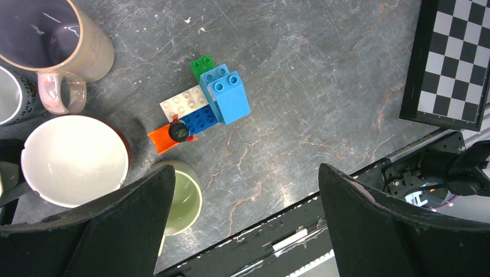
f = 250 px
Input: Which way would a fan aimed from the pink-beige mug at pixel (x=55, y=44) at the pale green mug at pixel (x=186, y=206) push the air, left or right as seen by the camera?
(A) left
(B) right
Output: (B)
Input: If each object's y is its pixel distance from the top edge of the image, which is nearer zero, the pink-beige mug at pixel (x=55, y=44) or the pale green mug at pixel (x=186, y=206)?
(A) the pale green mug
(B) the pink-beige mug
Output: (B)
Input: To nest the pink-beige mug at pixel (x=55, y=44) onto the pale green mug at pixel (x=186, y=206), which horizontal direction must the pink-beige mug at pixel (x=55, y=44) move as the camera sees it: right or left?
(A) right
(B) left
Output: (A)
